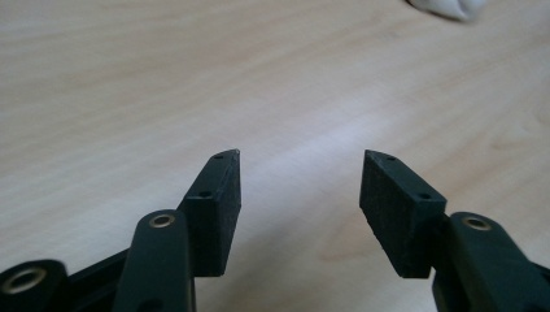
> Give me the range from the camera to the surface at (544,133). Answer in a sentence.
The surface at (544,133) is at a depth of 20.9 centimetres.
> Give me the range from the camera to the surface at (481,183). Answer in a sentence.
The surface at (481,183) is at a depth of 17.8 centimetres.
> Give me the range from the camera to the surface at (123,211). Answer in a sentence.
The surface at (123,211) is at a depth of 14.4 centimetres.
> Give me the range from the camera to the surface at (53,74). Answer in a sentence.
The surface at (53,74) is at a depth of 18.1 centimetres.
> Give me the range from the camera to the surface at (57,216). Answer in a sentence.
The surface at (57,216) is at a depth of 13.9 centimetres.
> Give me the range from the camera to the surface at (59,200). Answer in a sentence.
The surface at (59,200) is at a depth of 14.3 centimetres.
